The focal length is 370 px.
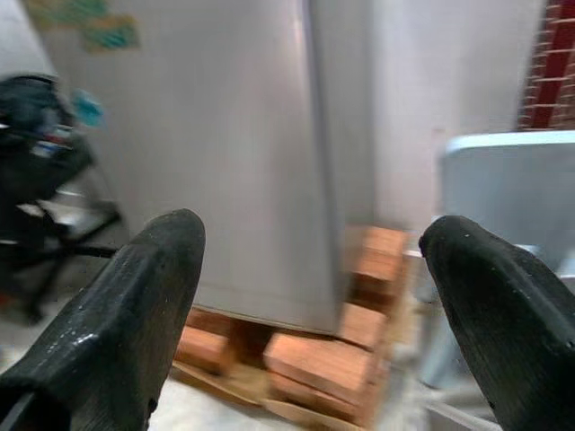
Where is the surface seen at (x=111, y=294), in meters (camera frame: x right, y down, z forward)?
(-0.030, 0.014, 0.062)

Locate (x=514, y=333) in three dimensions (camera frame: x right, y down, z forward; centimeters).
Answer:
(4.1, 2.2, 6.5)

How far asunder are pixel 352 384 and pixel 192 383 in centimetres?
46.1

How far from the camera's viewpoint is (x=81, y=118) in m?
0.628

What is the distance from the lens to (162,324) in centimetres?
7.2

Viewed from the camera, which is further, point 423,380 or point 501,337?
point 423,380

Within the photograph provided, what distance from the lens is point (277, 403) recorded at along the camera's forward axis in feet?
2.597

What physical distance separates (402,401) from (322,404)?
196 millimetres

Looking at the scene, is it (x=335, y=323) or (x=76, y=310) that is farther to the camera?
(x=335, y=323)

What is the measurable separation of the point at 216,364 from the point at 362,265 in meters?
0.431

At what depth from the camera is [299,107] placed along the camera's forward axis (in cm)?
47.3

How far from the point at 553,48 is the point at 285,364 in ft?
2.554

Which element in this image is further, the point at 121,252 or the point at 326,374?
the point at 326,374

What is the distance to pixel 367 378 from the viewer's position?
70.6 cm

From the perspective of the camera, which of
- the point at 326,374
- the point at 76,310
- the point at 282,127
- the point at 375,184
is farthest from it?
the point at 375,184

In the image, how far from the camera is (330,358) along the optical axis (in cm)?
72.0

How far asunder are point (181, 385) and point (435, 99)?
933mm

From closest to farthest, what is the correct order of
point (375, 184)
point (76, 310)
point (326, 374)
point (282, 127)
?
point (76, 310)
point (282, 127)
point (326, 374)
point (375, 184)

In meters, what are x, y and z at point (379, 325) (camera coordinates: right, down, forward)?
(0.193, 0.237, 0.755)

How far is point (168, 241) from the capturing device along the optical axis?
7.8 cm

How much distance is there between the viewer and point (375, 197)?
96.3 centimetres

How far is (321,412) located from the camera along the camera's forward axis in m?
0.761

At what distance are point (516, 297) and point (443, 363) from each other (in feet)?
2.716
